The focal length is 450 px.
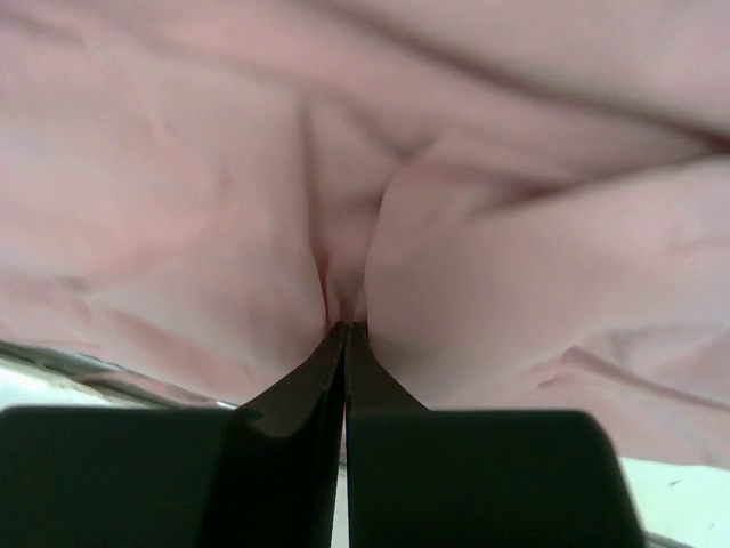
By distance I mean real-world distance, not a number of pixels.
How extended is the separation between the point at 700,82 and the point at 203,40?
166 millimetres

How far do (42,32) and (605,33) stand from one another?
193 mm

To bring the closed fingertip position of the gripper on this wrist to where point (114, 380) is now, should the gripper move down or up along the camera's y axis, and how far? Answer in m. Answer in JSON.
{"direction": "down", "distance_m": 0.044}

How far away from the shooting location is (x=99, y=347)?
232mm

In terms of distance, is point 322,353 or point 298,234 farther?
point 298,234

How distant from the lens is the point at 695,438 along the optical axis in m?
0.22

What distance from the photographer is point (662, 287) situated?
0.564ft

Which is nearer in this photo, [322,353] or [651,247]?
[322,353]

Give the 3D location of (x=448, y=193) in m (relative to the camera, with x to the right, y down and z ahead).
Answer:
(0.031, -0.033, 0.167)

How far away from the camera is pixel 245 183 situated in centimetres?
17.4

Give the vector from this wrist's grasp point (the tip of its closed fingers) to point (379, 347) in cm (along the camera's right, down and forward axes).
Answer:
(1.2, 1.1, 3.7)

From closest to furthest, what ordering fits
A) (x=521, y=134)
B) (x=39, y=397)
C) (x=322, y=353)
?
(x=322, y=353), (x=521, y=134), (x=39, y=397)

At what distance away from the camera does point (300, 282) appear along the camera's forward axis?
18.8 cm

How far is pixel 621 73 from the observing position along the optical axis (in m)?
0.14

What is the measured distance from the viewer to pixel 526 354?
18.4 centimetres

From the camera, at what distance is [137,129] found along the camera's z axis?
0.17m

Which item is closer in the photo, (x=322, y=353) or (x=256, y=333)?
(x=322, y=353)

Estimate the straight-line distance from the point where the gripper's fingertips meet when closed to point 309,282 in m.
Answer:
0.04

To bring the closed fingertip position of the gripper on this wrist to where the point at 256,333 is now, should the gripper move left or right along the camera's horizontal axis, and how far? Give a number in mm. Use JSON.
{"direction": "left", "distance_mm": 44}

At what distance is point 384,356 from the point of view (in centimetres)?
18.8

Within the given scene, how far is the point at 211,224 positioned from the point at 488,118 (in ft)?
0.38

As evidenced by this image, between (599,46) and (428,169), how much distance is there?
0.07m

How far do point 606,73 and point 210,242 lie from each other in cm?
15.8

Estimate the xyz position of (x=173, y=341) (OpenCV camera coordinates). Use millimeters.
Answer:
(-95, 30, 221)

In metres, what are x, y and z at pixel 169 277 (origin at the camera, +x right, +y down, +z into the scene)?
(-0.086, -0.001, 0.196)

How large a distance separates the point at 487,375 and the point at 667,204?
0.09 m

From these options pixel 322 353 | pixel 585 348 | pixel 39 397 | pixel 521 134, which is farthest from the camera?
pixel 39 397
